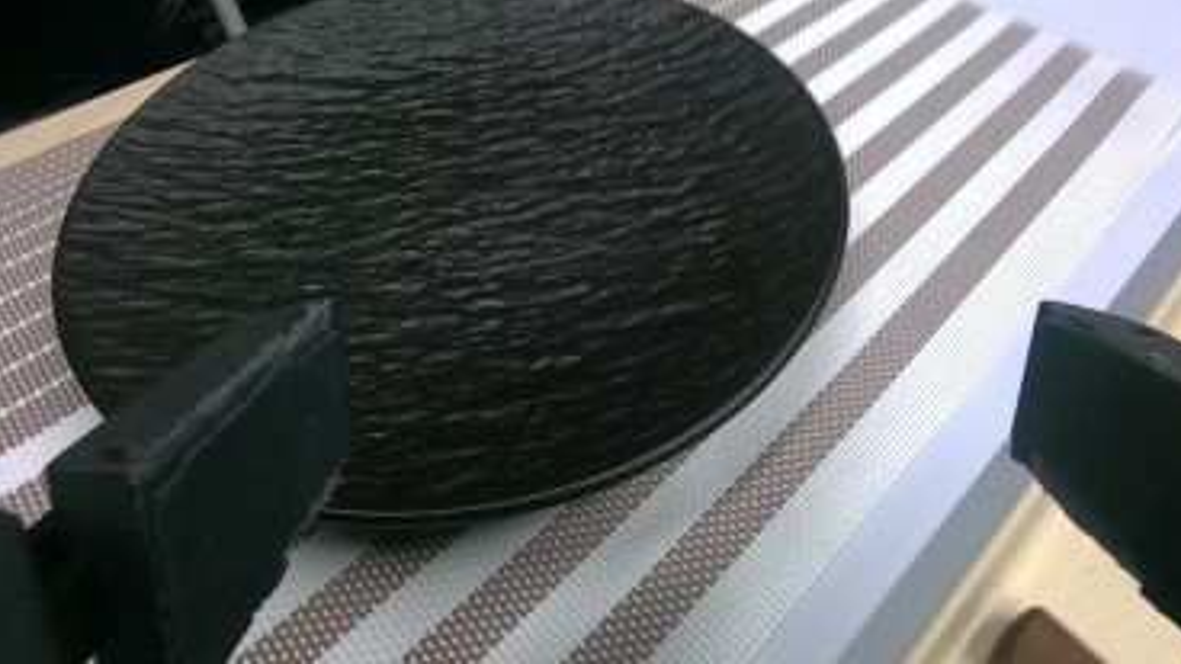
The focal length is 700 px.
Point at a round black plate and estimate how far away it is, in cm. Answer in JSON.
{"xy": [502, 152], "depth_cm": 21.9}
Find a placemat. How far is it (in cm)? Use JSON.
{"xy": [1002, 129], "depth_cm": 24.1}
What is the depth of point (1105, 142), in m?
0.236
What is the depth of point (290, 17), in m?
0.243
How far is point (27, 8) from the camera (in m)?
1.031
